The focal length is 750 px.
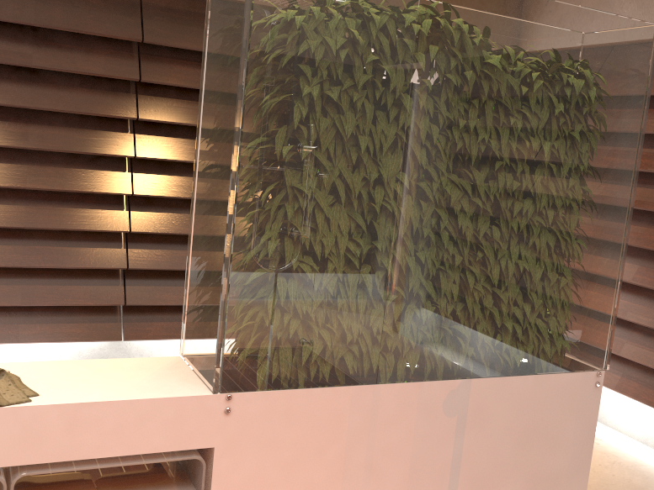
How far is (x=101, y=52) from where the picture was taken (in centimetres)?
364

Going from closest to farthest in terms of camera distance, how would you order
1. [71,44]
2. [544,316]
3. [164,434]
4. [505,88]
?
[164,434], [505,88], [544,316], [71,44]

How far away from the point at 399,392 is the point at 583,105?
3.57 ft

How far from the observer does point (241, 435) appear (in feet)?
6.76

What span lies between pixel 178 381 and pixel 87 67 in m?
2.07

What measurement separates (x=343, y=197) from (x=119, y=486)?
101 centimetres

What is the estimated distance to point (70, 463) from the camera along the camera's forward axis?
74.9 inches

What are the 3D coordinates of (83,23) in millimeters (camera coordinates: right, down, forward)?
(-1154, -1055, 3550)

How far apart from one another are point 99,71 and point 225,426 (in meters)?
2.21

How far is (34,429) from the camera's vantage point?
1816mm

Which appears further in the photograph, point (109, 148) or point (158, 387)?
point (109, 148)

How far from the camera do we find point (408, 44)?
2.08m

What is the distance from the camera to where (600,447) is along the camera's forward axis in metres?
3.56

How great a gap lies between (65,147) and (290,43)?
2023 mm

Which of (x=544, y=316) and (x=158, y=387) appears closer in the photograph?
(x=158, y=387)

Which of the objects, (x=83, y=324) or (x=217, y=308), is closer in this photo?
(x=217, y=308)

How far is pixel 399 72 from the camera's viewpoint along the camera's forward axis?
6.83 ft

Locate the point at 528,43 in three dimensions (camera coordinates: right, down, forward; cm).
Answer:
(61, -61, 226)

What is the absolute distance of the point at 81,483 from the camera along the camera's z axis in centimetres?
205

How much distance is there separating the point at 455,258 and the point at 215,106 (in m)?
0.85

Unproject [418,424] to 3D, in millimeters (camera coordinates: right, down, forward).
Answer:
(285, 559, 2315)

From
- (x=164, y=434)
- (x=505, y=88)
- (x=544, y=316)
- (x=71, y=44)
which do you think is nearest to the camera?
(x=164, y=434)

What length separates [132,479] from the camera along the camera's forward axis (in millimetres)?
2106
